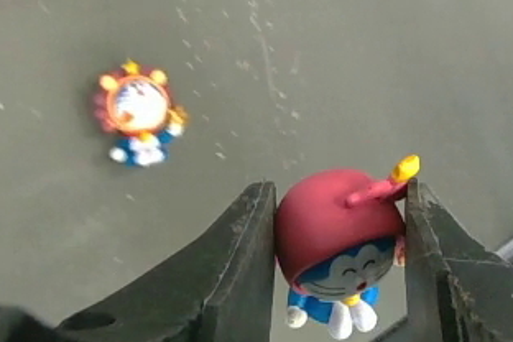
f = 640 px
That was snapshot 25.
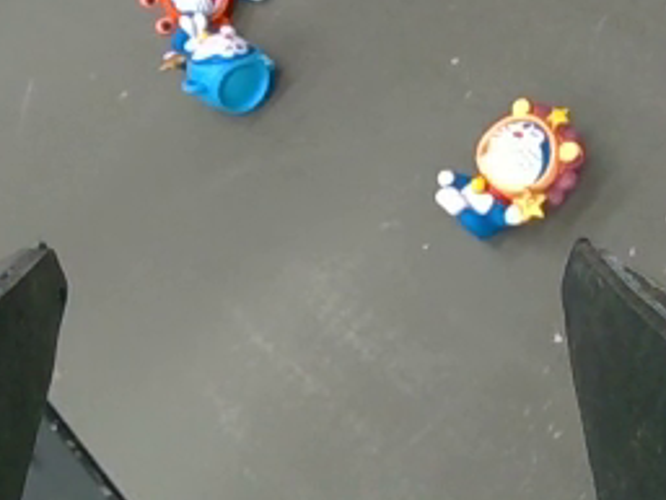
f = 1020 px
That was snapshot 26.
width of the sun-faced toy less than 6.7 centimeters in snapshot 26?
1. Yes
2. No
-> 1
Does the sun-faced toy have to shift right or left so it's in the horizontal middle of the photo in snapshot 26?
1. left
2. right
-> 1
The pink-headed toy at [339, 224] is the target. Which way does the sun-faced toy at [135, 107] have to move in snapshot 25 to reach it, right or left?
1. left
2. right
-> 2
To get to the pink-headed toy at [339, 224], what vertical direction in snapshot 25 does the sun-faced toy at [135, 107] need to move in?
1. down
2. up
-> 1
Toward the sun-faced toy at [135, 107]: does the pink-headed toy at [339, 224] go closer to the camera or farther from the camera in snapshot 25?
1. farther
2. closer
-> 1
